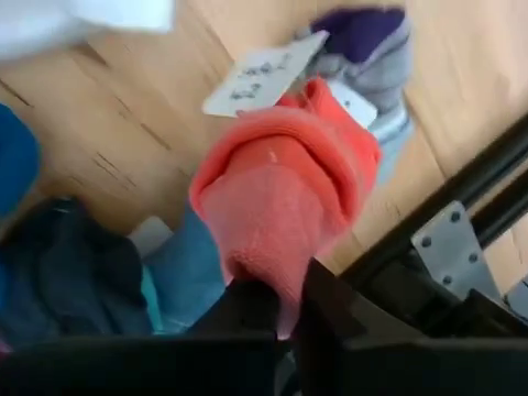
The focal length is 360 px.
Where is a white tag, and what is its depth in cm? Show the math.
Location: (354, 103)
Edge pixels: (327, 81), (372, 120)
Span in pixels = sqrt((372 - 327)^2 + (120 - 81)^2) = 60 px
True span: about 3.2 cm
Depth = focal length * true span / span in pixels = 360 * 3.2 / 60 = 19.2 cm
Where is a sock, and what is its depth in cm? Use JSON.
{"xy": [282, 186], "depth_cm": 8.3}
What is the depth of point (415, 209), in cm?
28.3
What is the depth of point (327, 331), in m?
0.07
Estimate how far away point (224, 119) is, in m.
0.21
